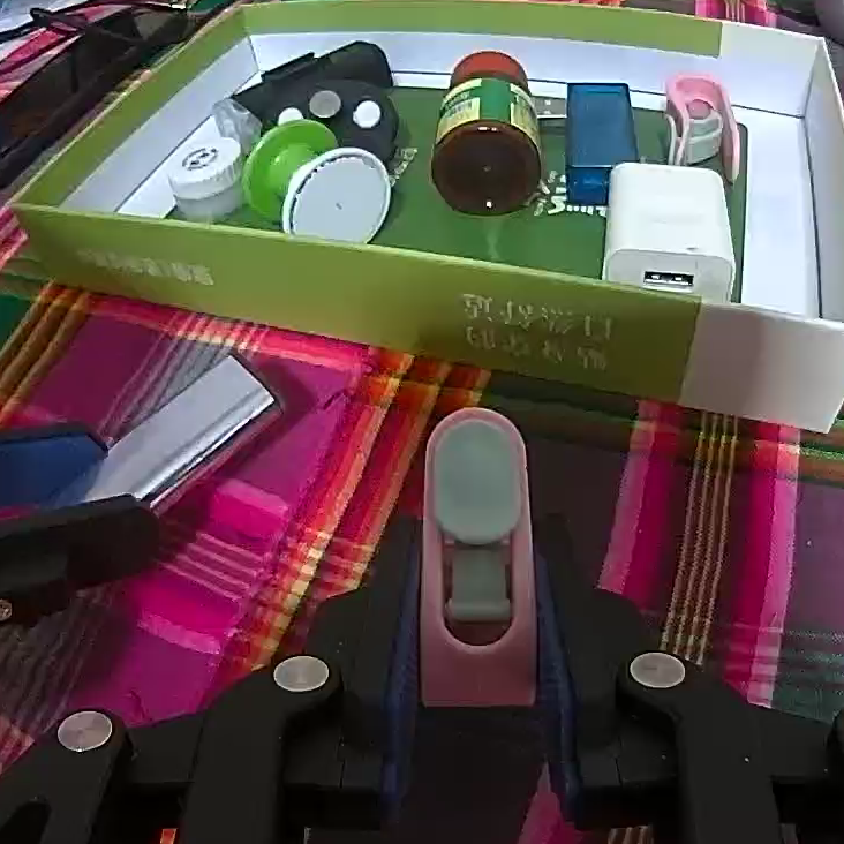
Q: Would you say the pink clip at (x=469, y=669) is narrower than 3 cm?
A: Yes
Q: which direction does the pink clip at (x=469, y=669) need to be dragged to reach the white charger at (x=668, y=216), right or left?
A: right
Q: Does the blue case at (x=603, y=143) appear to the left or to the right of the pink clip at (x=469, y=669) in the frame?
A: right
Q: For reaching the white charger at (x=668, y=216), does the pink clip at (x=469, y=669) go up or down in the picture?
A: up
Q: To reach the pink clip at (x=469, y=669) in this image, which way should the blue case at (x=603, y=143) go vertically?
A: down
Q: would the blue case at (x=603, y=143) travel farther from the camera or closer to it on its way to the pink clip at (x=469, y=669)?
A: closer
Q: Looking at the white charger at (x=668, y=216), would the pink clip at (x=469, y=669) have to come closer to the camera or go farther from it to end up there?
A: farther
